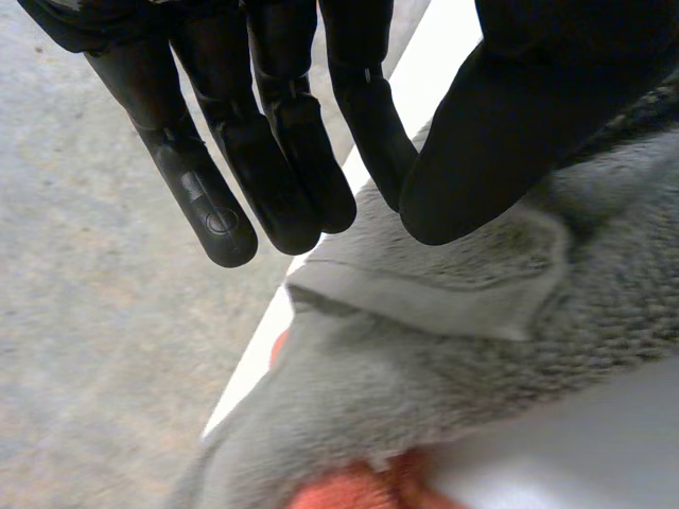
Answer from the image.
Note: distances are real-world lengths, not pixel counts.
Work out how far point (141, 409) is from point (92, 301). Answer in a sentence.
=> The direct distance between point (141, 409) and point (92, 301) works out to 4.9 inches.
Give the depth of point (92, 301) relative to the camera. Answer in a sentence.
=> The distance between the lens and point (92, 301) is 16.4 inches.
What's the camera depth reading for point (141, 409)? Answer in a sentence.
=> Measured from the camera, point (141, 409) is 17.1 inches away.
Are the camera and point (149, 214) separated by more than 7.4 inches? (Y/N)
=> Y.
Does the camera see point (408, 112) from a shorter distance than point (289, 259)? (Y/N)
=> Y.
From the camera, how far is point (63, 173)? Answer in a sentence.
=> Looking through the camera, point (63, 173) is about 15.9 inches away.
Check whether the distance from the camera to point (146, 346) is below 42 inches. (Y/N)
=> Y.
